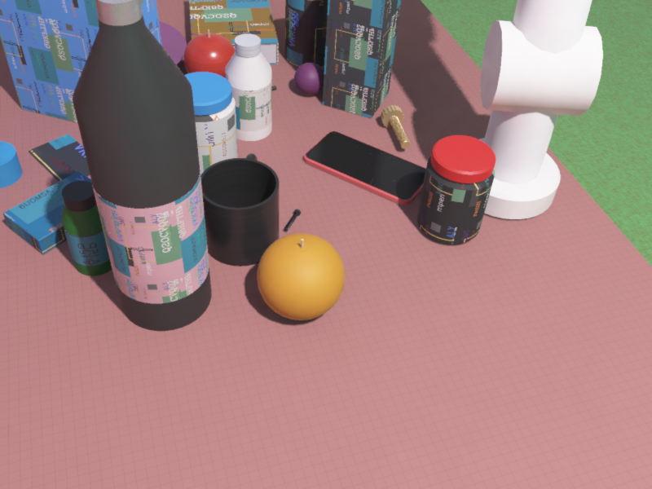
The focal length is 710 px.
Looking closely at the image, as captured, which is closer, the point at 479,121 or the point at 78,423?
the point at 78,423

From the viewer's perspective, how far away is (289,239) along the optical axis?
65.5cm

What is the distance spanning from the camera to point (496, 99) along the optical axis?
707mm

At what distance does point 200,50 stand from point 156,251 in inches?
16.44

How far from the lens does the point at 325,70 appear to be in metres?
0.909

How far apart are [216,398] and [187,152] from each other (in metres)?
0.217

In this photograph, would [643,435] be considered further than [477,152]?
No

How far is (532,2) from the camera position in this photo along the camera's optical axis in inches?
26.29

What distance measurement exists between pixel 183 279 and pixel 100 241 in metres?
0.112

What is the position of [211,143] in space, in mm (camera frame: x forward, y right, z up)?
(749, -121, 108)

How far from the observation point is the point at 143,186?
0.541m

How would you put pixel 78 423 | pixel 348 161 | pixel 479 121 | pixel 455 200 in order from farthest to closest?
pixel 479 121, pixel 348 161, pixel 455 200, pixel 78 423

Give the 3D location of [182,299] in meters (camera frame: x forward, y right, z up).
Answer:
(0.645, -0.131, -0.050)

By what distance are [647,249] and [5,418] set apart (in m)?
1.627

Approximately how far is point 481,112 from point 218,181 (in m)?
0.404

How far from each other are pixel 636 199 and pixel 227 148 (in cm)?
151.3

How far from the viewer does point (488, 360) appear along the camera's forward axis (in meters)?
0.660

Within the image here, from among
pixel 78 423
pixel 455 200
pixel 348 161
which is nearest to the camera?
pixel 78 423

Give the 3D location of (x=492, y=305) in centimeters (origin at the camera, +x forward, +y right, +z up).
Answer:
(70.9, 16.7, -6.1)

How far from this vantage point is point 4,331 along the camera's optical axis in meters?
0.656

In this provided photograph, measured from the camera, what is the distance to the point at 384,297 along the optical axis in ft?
2.328

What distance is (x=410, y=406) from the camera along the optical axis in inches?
24.43

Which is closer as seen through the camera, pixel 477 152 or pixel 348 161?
pixel 477 152
